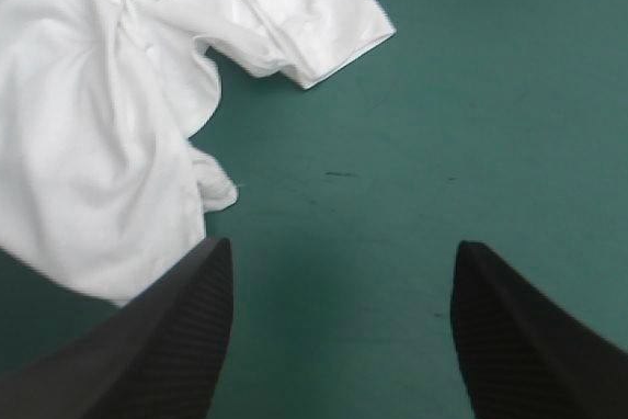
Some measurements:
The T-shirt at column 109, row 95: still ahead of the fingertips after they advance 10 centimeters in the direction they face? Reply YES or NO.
YES
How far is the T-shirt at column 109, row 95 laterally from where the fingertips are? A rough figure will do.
left 14 centimeters
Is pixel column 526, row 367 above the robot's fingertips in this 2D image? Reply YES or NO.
NO
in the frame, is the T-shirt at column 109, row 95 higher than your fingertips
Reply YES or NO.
YES
